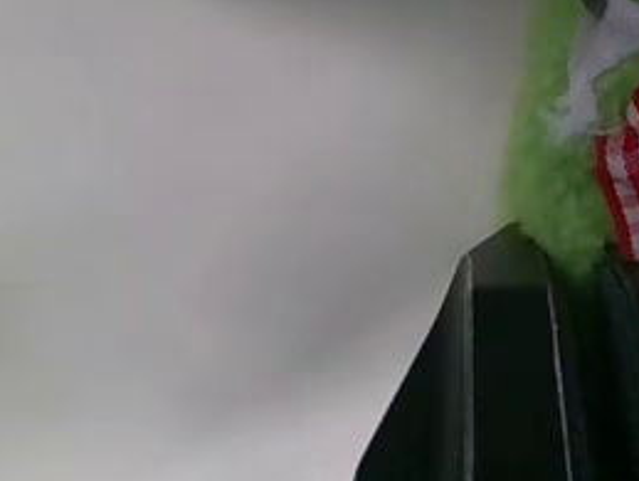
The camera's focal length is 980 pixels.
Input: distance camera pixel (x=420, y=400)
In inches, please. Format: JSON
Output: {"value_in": 2.8}
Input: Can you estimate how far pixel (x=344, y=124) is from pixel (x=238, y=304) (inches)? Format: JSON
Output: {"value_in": 0.9}
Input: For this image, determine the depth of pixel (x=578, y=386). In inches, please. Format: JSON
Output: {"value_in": 2.7}
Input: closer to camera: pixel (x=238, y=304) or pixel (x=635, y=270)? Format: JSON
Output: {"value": "pixel (x=635, y=270)"}
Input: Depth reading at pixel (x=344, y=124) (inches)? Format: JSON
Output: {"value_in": 4.0}
